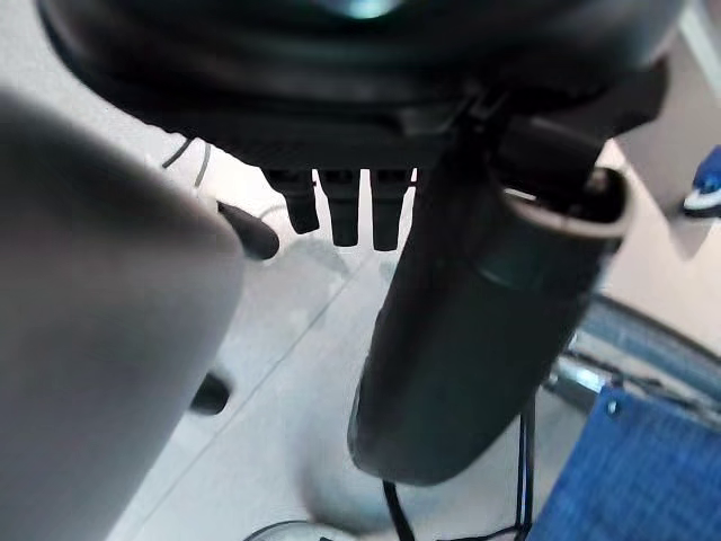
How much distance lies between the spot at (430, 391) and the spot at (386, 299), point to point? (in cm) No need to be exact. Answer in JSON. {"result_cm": 2}
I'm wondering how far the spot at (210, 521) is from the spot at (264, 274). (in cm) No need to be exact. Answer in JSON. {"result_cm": 44}
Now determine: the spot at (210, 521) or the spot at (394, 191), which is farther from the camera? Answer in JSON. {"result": "spot at (210, 521)"}
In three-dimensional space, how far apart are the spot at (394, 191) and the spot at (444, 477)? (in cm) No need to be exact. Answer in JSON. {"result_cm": 9}
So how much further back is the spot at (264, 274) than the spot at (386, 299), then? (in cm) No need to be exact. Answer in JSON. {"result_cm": 49}
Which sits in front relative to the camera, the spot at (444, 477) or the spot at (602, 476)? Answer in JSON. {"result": "spot at (444, 477)"}
